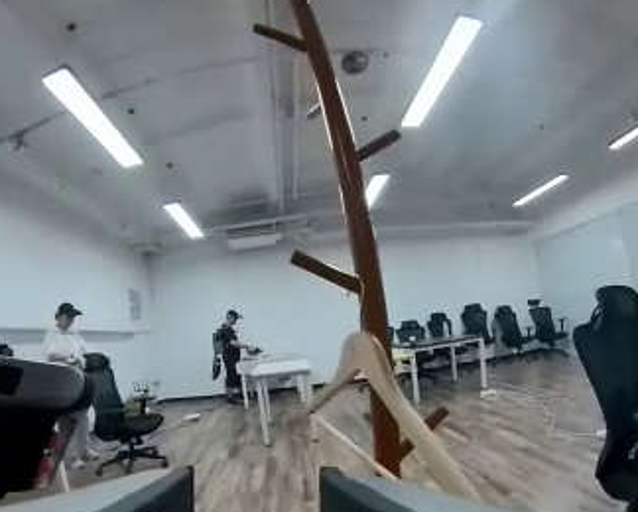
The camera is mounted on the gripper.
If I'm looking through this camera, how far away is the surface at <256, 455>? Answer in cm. Around 227.7 cm
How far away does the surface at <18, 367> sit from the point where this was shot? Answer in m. Around 0.126 m
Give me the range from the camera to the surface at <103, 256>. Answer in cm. Around 371.8 cm
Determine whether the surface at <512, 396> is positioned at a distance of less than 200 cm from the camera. No
